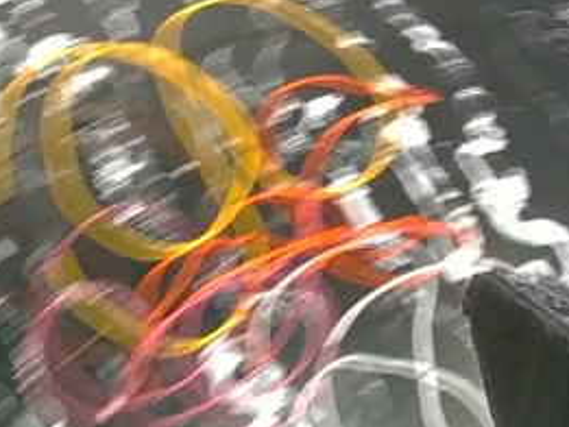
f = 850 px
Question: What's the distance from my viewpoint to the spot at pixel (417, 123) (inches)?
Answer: Approximately 18.4 in

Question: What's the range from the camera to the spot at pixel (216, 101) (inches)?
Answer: Approximately 18.0 in

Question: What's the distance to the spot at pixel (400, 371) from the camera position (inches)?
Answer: Approximately 16.4 in

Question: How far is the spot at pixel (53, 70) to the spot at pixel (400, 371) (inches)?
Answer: Approximately 9.4 in

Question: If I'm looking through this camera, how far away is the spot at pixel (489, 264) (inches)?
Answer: Approximately 17.4 in

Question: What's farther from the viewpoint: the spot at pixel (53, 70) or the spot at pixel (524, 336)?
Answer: The spot at pixel (53, 70)

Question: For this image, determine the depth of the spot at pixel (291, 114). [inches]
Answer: Approximately 18.1 in

